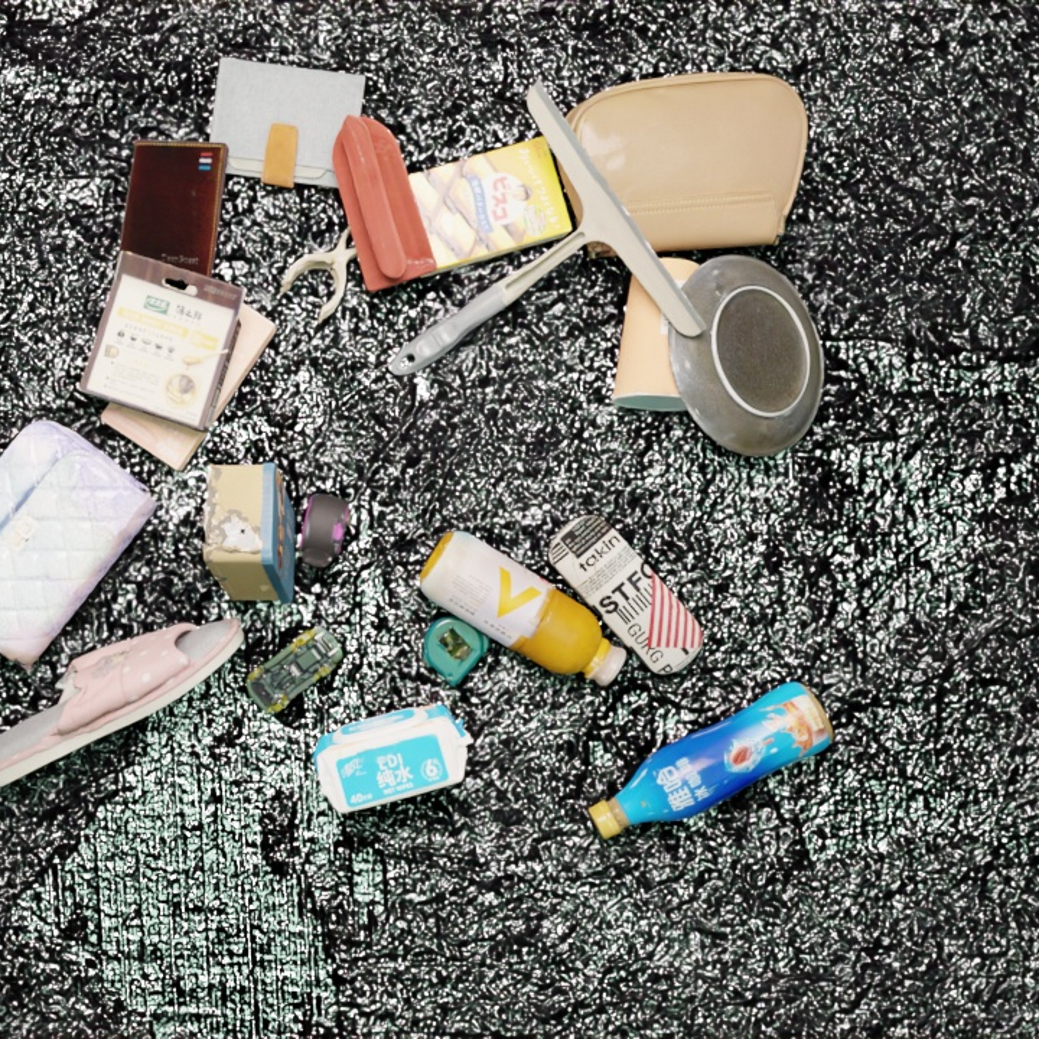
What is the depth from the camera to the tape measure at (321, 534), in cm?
116.9
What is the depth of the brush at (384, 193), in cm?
112.8
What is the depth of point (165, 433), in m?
1.17
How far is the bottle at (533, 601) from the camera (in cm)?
116.5
